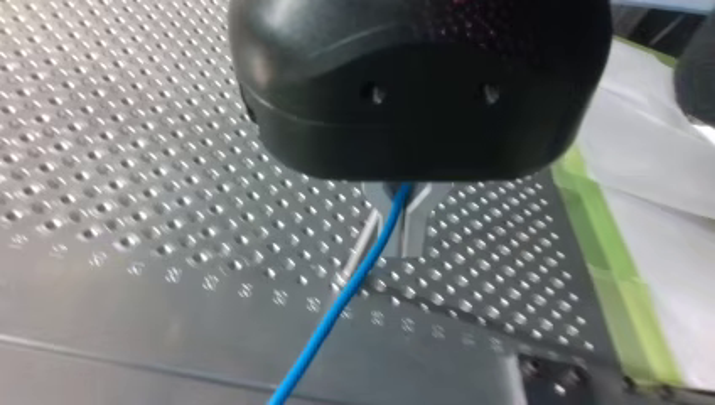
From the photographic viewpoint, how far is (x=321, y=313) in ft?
0.98

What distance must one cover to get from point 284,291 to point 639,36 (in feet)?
4.21

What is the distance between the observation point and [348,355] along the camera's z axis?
0.29 metres

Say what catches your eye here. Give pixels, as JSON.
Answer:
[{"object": "blue cable", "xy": [354, 282]}]

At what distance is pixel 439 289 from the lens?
34.2 cm

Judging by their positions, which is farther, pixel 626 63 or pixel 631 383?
pixel 626 63

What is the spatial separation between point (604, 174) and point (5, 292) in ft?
1.64

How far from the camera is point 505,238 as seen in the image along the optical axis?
15.69 inches

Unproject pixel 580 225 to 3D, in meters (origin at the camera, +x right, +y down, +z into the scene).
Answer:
(0.187, 0.006, 0.442)

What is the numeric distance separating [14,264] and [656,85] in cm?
84.6

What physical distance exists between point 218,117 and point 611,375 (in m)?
0.33

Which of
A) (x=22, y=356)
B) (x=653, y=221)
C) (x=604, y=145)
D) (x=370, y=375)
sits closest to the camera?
(x=22, y=356)

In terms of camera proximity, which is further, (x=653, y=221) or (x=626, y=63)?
(x=626, y=63)

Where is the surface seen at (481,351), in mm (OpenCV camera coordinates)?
(73, 83, 318)

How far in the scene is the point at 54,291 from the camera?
259mm

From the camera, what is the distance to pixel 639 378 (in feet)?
1.13

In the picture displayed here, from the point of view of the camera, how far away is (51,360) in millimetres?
236

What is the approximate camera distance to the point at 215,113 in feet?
1.27
